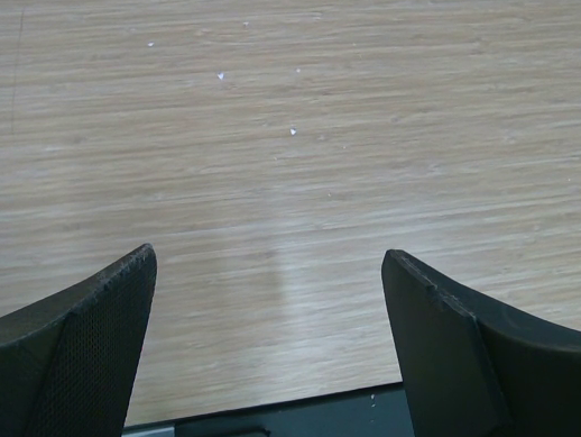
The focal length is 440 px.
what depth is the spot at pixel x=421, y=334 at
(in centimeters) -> About 11.3 cm
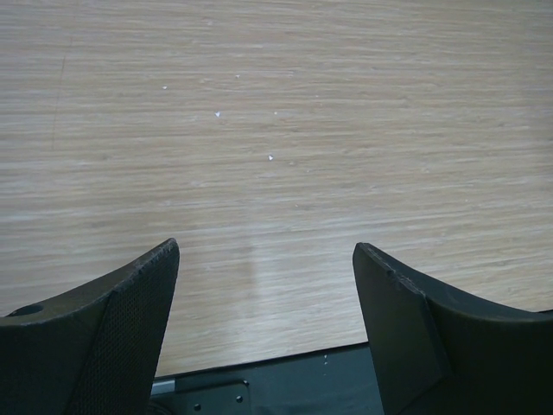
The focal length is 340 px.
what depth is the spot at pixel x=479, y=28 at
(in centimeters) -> About 46.6 cm
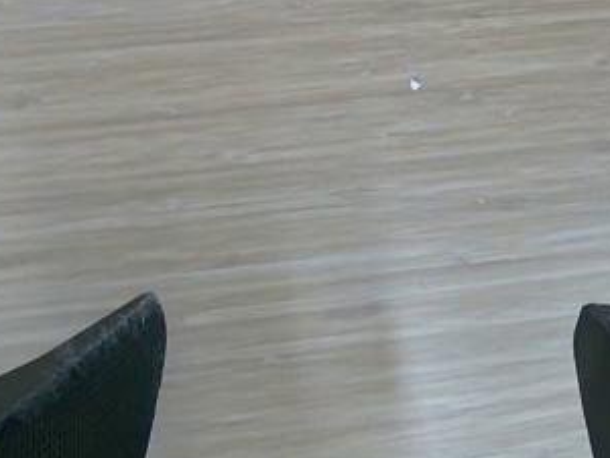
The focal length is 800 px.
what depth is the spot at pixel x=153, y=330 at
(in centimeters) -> About 14.4 cm
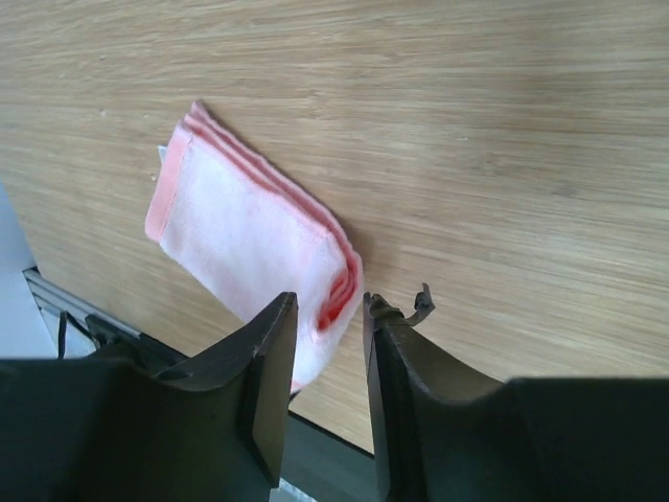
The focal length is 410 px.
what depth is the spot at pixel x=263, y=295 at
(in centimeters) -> About 30.3 cm
